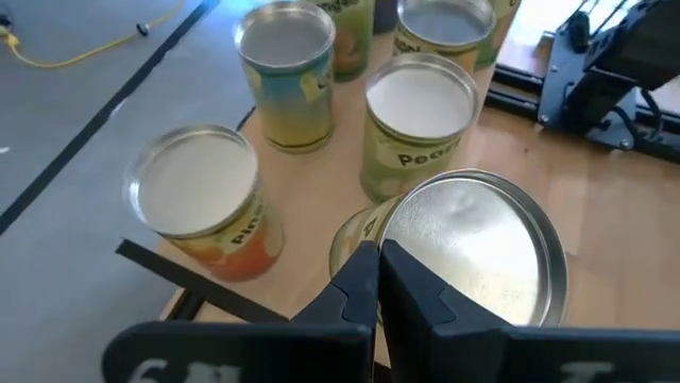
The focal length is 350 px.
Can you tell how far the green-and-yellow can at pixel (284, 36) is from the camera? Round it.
24 cm
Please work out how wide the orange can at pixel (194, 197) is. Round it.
6 cm
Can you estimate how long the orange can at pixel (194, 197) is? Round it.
11 cm
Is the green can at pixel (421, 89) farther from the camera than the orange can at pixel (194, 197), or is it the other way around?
the green can
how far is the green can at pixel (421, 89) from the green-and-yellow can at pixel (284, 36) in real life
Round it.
10 cm
